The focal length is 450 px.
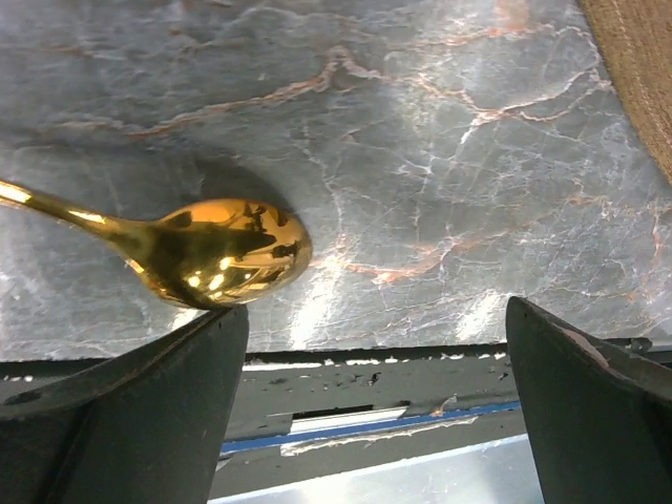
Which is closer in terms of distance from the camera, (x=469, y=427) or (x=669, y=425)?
(x=669, y=425)

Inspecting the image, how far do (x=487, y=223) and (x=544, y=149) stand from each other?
32 mm

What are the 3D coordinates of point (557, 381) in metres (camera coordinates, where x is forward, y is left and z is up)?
(0.102, -0.052, -0.030)

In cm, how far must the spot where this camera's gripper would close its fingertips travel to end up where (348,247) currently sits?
2.2

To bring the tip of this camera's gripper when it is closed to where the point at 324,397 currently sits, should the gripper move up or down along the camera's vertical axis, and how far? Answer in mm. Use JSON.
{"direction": "down", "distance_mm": 49}

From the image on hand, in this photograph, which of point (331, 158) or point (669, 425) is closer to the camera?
point (669, 425)

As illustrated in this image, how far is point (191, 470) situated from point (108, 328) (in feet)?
0.182

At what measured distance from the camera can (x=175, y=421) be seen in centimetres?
10.1

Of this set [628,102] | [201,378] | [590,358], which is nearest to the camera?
[590,358]

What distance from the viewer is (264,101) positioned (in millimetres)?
106

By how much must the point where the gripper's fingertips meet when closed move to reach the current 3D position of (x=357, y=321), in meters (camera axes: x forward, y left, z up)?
(0.031, 0.004, -0.008)

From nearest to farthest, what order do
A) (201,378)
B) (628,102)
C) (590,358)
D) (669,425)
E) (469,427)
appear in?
(669,425), (590,358), (201,378), (628,102), (469,427)

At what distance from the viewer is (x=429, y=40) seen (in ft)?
0.350

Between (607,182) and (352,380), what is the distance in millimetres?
139

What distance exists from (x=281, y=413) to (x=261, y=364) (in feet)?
0.145

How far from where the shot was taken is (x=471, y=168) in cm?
14.0

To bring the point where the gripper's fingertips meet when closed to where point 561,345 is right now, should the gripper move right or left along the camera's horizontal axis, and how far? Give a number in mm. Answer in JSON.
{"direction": "right", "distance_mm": 39}

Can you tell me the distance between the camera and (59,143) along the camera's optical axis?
10.0 cm

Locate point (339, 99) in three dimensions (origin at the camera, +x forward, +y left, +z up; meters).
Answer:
(0.111, -0.001, 0.037)

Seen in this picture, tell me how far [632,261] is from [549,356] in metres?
0.154

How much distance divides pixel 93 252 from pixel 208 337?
0.036 metres

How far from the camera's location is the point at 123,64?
9.3 cm

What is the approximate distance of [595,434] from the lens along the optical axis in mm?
83

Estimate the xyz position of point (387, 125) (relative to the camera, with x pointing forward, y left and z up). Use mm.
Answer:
(120, -14, 34)

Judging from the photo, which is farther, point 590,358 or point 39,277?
point 39,277

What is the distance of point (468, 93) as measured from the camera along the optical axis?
0.395ft

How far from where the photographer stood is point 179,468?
103mm
